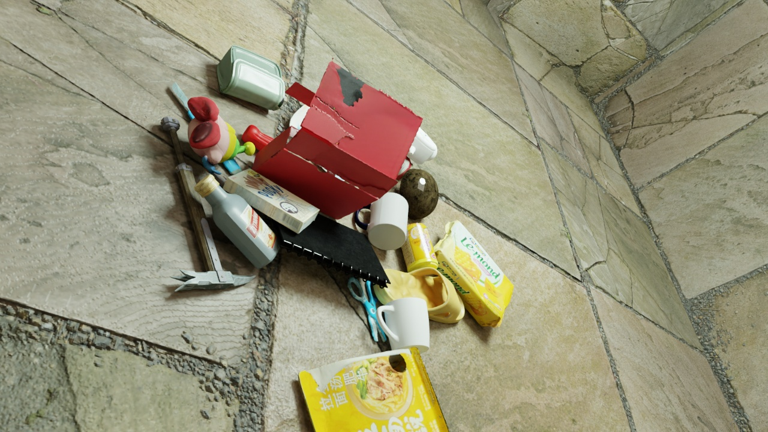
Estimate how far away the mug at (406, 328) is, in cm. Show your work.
Edges: (402, 297), (402, 348)
Actual span parallel to the image plane ≈ 9.3 cm
Apparent span = 348 - 297 = 51 px
Focal length ≈ 550 px
Depth = focal length * actual span / apparent span = 550 * 9.3 / 51 = 100.3 cm
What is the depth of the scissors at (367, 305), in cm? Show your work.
Edges: (352, 276), (377, 342)
Actual span parallel to the image plane ≈ 13.2 cm
Apparent span = sqrt((377 - 352)^2 + (342 - 276)^2) = 71 px
Depth = focal length * actual span / apparent span = 550 * 13.2 / 71 = 102.3 cm
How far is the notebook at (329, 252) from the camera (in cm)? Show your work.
Edges: (266, 220), (382, 266)
Actual span parallel to the image plane ≈ 22.6 cm
Apparent span = sqrt((382 - 266)^2 + (266 - 220)^2) = 125 px
Depth = focal length * actual span / apparent span = 550 * 22.6 / 125 = 99.4 cm
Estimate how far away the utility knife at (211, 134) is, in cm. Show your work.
Edges: (171, 91), (238, 165)
Actual span parallel to the image plane ≈ 17.8 cm
Apparent span = sqrt((238 - 171)^2 + (165 - 91)^2) = 100 px
Depth = focal length * actual span / apparent span = 550 * 17.8 / 100 = 97.9 cm
